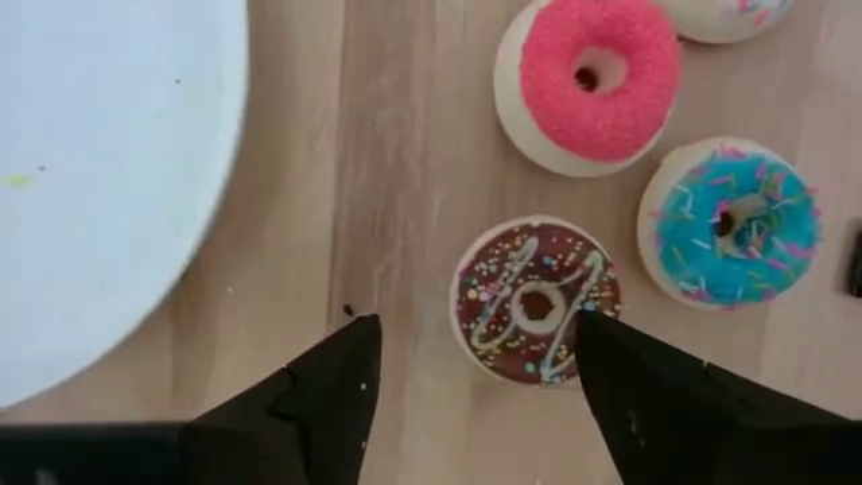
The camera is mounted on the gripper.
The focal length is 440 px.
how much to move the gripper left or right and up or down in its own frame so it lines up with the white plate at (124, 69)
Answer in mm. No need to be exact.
95 millimetres left / 61 millimetres up
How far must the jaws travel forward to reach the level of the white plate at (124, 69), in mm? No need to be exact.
roughly 31 millimetres
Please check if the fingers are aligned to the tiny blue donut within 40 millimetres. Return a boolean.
false
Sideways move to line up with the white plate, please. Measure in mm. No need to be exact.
95 millimetres left
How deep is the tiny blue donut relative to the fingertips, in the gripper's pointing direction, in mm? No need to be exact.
roughly 25 millimetres
